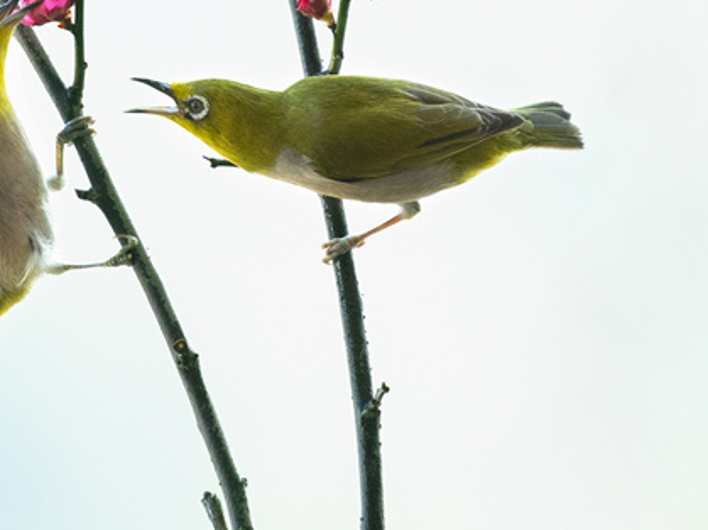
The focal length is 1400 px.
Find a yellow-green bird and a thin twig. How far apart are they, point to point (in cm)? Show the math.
Yellow-green bird: pixel (360, 137), depth ≈ 34.6 cm
Thin twig: pixel (76, 4), depth ≈ 29.0 cm
Gap in the image plane ≈ 7.1 cm
Depth gap = 34.6 − 29.0 = 5.6 cm
Total distance = √(gap in the image plane² + depth gap²) = √(7.1² + 5.6²) = 9.0 cm
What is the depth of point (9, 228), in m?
0.405
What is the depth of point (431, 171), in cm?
36.3
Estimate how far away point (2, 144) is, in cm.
39.5
